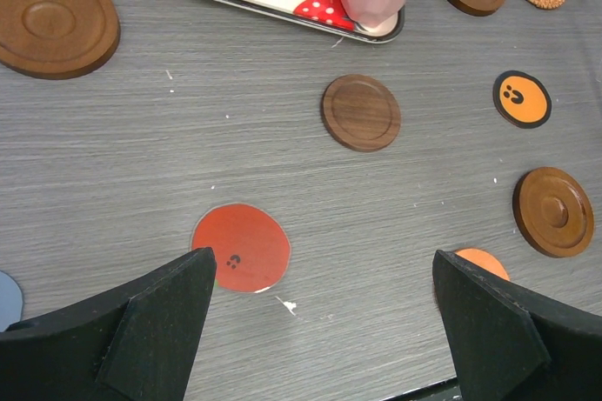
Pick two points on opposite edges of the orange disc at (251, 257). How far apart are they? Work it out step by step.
True span ≈ 8.5 cm
Edge pixels: (214, 209), (272, 285)
Span in the image = √((272 - 214)² + (285 - 209)²) = 96 px
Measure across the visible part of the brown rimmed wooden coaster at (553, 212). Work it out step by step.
True span ≈ 10.6 cm
Edge pixels: (536, 170), (570, 255)
Span in the image = √((570 - 536)² + (255 - 170)²) = 92 px
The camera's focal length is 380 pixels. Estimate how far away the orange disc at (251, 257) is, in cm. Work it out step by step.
Distance = focal length × true span / span in the image = 380 × 8.5 / 96 = 33.6 cm
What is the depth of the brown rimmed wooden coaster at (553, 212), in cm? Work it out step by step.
Distance = focal length × true span / span in the image = 380 × 10.6 / 92 = 43.8 cm
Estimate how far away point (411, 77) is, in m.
0.44
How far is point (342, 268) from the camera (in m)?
0.36
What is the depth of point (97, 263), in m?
0.30
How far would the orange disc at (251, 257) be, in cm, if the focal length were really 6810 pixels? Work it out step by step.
Distance = focal length × true span / span in the image = 6810 × 8.5 / 96 = 603.0 cm
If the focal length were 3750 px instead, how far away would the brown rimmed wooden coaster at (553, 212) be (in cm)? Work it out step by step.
Distance = focal length × true span / span in the image = 3750 × 10.6 / 92 = 432.1 cm
